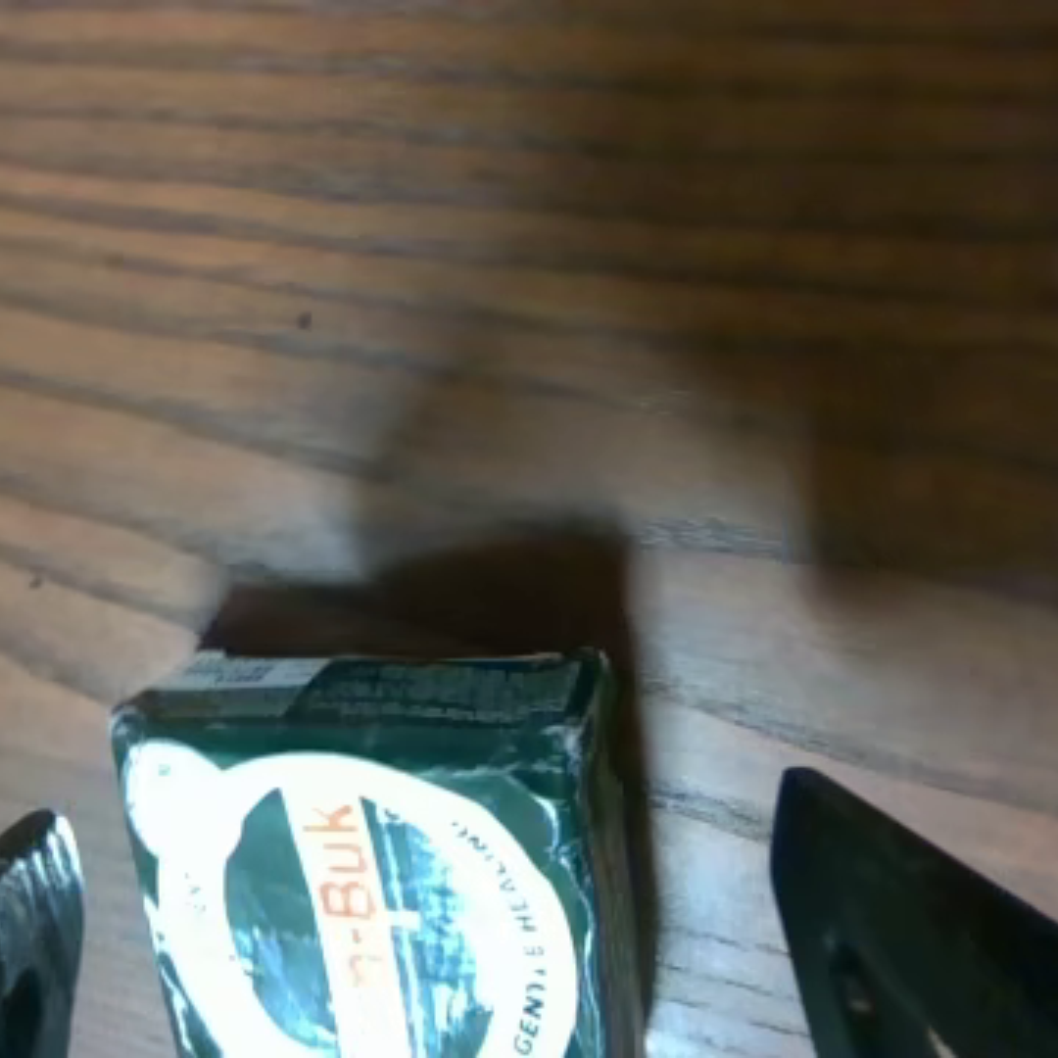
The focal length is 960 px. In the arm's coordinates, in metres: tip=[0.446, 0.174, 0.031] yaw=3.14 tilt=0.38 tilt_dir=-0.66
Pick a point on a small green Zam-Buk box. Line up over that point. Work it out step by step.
Small green Zam-Buk box: pixel (377, 797)
Spot straight below the gripper: (431, 811)
Gap right in the image ≈ -0.007 m
Gap up in the image ≈ 0.000 m
Image right, in the arm's axes = (cos(yaw), sin(yaw)) = (cos(3.14), sin(3.14)) = (-1.000, 0.002)
Image up, in the arm's axes = (-sin(yaw), cos(yaw)) = (-0.002, -1.000)
Move = gap right × image right + gap up × image up = -0.007 × (-1.000, 0.002) + 0.000 × (-0.002, -1.000) = (0.007, 0.000) m
Goal = tip + move = (0.446, 0.174) + (0.007, 0.000) = (0.453, 0.174) m
Length of the move = √(0.007² + 0.000²) = 0.007 m
Lined up before moving (within 0.02 m)? 0.007 < 0.02, so yes
